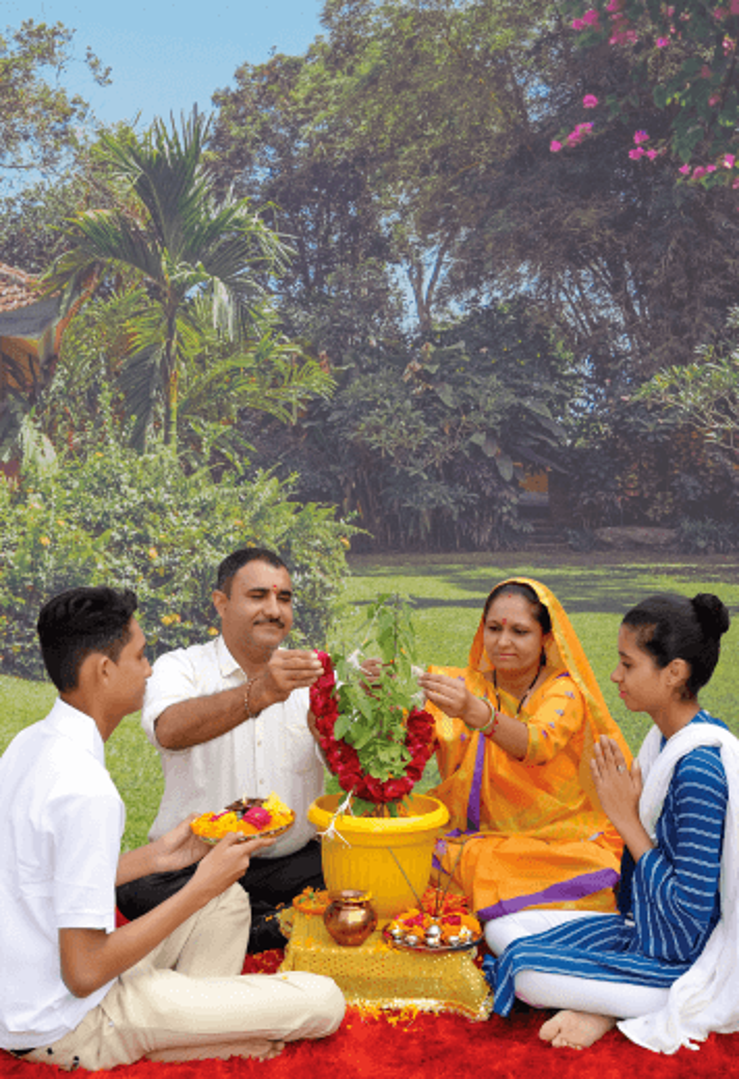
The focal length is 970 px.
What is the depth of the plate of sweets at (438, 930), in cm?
296.3
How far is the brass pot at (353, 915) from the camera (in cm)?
290.6
